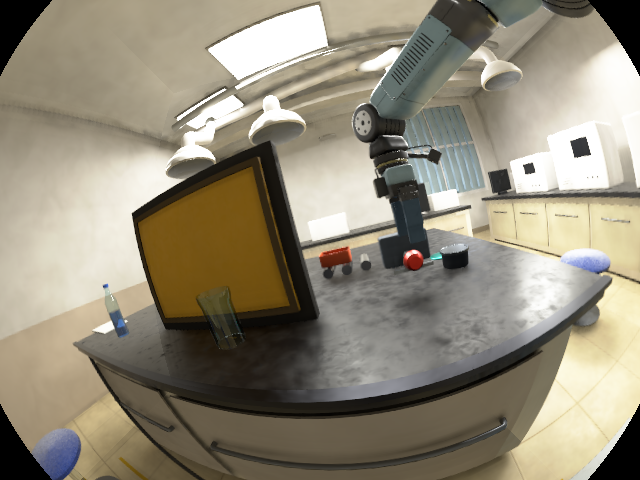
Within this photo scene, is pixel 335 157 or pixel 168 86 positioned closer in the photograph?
pixel 168 86

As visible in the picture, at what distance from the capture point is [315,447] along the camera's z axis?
35.8 cm

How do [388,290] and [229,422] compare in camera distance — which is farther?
[388,290]

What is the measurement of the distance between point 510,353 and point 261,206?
0.61 metres

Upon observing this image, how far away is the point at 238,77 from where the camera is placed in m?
2.06

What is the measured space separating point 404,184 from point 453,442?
2.139ft

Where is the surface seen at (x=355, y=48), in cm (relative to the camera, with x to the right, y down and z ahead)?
(46.4, -250.5, 202.6)

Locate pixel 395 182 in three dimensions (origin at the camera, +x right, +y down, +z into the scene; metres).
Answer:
(0.128, -0.098, 0.344)

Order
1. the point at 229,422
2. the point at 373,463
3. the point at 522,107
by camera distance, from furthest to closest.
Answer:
the point at 522,107
the point at 229,422
the point at 373,463

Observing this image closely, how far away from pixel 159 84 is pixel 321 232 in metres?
3.00

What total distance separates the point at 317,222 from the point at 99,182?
10.126 ft

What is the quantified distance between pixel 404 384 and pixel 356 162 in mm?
4373

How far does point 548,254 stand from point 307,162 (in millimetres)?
4566

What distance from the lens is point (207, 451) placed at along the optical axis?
47.2 centimetres

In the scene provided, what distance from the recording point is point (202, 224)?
583mm

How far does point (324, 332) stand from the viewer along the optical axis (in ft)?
1.62

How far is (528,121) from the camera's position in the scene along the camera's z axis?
2162mm

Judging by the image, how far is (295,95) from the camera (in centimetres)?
298.9

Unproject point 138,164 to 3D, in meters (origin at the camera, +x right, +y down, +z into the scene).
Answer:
(-2.672, -1.112, 2.263)

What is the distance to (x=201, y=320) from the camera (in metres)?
0.63

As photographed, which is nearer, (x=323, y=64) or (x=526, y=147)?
(x=323, y=64)

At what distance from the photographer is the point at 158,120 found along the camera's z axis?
7.339 ft

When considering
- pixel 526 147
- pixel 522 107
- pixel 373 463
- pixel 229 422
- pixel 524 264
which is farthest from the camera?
pixel 526 147
